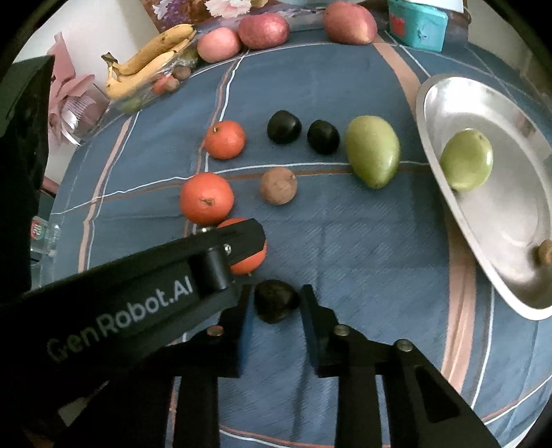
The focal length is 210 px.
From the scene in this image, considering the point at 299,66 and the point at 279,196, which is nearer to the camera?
the point at 279,196

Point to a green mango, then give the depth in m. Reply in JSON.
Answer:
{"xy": [373, 155], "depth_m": 0.110}

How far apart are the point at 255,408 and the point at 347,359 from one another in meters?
0.099

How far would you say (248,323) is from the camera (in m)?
0.093

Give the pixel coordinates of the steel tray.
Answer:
(448, 103)

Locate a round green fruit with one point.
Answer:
(466,160)

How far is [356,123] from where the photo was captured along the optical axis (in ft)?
0.383

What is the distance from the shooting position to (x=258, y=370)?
11.9 cm

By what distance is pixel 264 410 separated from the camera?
0.359 ft

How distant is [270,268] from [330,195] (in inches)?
2.49

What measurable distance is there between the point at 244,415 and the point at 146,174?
255 mm

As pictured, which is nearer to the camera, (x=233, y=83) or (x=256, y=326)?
(x=256, y=326)

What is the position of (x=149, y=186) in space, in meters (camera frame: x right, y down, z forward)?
(-0.137, -0.055, 0.196)

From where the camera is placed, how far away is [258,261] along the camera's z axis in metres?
0.129

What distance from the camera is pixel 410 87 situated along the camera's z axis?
13.8 cm

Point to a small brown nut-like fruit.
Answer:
(545,251)

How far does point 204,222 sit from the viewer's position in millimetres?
141

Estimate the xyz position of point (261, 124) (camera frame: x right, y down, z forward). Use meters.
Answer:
(-0.013, -0.102, 0.173)

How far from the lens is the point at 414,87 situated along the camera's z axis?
0.136m

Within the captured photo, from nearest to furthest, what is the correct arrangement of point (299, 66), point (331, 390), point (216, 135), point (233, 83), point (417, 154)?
point (331, 390) → point (417, 154) → point (216, 135) → point (299, 66) → point (233, 83)

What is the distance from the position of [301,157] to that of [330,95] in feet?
0.261
